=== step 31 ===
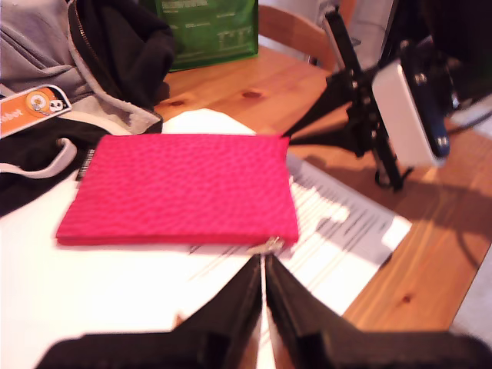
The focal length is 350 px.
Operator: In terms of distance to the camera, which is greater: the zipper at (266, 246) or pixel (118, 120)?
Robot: That's pixel (118, 120).
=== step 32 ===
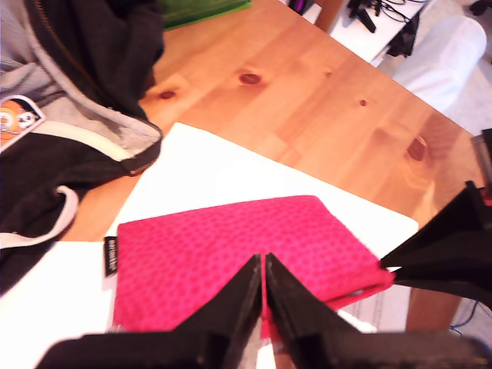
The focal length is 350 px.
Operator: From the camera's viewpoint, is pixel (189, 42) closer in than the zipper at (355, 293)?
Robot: no
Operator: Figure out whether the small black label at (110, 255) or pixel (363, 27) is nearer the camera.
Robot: Pretty sure it's the small black label at (110, 255).
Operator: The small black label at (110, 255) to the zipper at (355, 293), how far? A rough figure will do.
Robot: About 206 millimetres, straight-line.
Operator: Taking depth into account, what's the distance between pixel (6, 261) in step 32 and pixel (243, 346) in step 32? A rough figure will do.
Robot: 274 millimetres or so.
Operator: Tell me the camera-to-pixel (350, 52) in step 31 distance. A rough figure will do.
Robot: Looks like 309 millimetres.
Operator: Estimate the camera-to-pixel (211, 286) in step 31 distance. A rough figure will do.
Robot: Roughly 272 millimetres.
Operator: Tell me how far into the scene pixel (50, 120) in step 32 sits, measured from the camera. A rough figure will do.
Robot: The camera is 349 millimetres from pixel (50, 120) in step 32.
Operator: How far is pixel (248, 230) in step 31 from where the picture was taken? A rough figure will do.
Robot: 284 millimetres from the camera.
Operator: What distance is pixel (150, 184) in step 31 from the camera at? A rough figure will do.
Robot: Looks like 312 millimetres.
